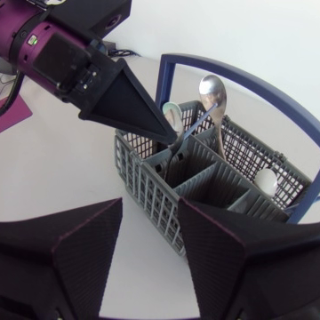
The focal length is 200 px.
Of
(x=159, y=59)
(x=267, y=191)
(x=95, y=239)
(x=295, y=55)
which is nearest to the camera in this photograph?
(x=95, y=239)

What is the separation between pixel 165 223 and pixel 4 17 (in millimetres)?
281

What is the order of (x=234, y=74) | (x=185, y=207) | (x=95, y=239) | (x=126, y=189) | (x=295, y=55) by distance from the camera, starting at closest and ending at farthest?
(x=95, y=239) → (x=185, y=207) → (x=234, y=74) → (x=126, y=189) → (x=295, y=55)

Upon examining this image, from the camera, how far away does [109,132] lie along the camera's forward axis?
0.43 m

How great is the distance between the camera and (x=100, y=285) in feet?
0.32

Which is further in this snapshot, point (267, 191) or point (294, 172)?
point (294, 172)

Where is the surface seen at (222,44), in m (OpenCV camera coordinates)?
(0.216, -0.388, 0.579)

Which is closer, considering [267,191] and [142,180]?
[267,191]

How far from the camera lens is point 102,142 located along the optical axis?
1.340 feet

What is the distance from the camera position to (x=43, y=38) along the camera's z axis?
0.353ft

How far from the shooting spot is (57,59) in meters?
0.12

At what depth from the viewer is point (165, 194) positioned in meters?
0.20

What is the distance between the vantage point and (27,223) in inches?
2.60

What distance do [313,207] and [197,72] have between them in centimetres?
61.1

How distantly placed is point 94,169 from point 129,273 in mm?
197

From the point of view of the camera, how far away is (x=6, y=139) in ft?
1.33

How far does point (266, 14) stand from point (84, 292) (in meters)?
0.69

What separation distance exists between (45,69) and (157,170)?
16.8cm

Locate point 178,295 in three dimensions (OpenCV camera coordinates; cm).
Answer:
(2.4, 17.1, 21.2)

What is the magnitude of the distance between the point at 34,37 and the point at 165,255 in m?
0.28

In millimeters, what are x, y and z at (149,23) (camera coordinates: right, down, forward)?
(-39, -579, 719)

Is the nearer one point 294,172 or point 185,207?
point 185,207

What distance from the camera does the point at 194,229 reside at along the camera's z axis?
0.10 m
